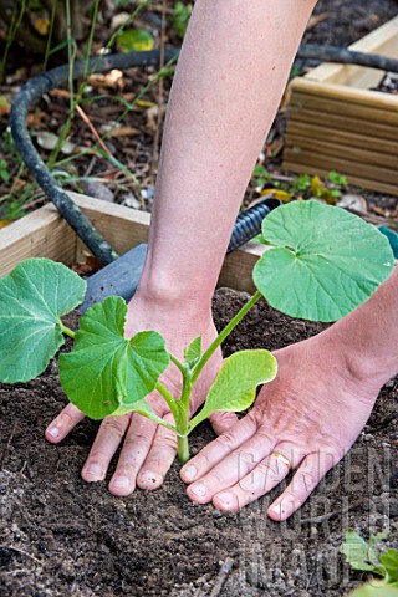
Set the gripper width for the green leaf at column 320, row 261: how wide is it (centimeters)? 12.3
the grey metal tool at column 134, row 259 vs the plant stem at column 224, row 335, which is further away grey metal tool
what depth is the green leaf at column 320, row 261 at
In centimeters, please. 124.3
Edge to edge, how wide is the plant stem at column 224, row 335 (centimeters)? 0.7
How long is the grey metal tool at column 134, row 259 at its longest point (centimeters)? 26.1
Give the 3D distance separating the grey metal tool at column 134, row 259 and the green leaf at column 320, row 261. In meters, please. 0.398
